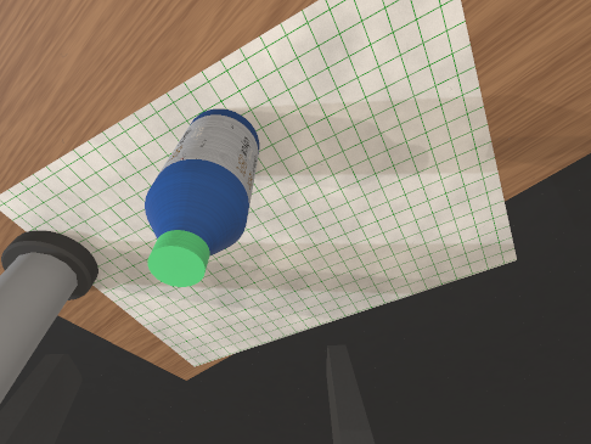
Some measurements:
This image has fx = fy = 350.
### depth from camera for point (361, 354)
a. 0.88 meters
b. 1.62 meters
b

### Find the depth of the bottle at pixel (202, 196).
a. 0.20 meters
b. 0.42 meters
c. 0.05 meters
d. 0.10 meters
a

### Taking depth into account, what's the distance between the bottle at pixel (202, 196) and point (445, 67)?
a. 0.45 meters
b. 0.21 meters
b

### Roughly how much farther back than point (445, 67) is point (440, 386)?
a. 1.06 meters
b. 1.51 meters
b

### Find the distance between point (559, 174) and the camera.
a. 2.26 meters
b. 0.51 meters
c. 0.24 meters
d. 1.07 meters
d

